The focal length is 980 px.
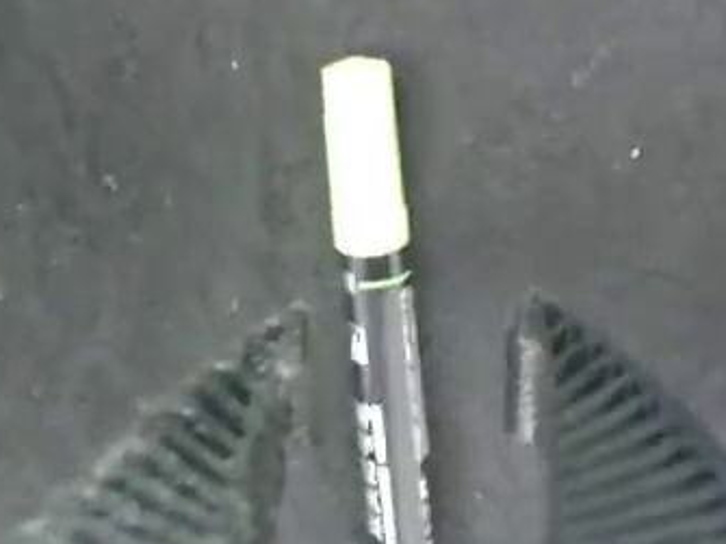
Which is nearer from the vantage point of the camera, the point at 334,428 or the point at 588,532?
the point at 588,532

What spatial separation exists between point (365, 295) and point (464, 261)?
17 millimetres

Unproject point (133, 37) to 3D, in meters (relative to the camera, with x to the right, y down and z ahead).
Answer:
(-0.032, -0.033, 0.136)

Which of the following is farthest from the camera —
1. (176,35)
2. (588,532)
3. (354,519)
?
(354,519)

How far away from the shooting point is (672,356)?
0.496ft

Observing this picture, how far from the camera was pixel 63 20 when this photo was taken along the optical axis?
0.136 meters

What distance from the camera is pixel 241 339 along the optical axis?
5.99 inches

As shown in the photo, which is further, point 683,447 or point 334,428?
point 334,428

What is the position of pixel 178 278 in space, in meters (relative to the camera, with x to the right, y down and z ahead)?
(-0.027, 0.001, 0.149)

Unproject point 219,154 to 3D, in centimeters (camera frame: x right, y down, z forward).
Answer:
(-2.1, -1.7, 14.2)

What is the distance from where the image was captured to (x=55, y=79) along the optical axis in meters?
0.139

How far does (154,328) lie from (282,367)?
0.041m

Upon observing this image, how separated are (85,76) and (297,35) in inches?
1.20

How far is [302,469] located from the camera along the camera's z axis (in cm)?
16.0

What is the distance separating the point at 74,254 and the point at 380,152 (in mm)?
49

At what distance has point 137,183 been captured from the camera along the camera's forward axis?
0.144 meters

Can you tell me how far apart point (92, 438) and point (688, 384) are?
0.307 feet

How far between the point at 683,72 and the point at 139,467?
0.090 m

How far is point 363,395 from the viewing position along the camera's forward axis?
14.2cm

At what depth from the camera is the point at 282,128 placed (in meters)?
0.140

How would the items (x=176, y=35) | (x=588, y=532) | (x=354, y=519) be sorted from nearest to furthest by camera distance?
1. (x=588, y=532)
2. (x=176, y=35)
3. (x=354, y=519)

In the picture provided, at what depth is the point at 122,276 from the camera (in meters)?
0.149

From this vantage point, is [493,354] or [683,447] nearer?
[683,447]
